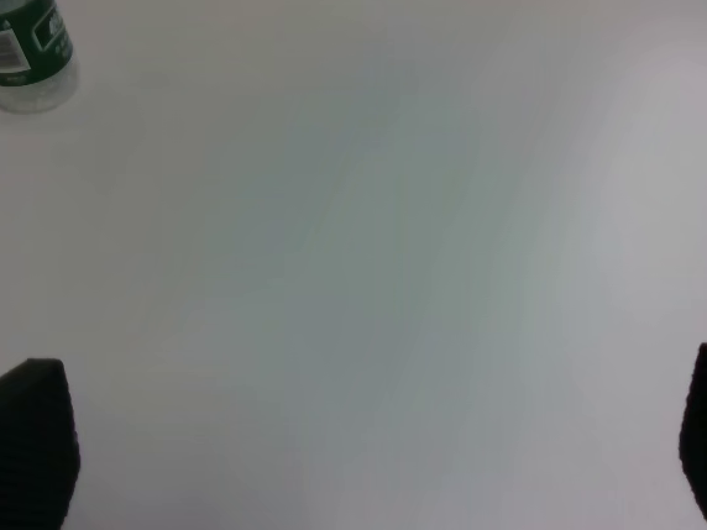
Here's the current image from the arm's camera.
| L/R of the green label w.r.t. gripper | left |
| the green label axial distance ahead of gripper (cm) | 29.4 |
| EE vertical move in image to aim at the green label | up |
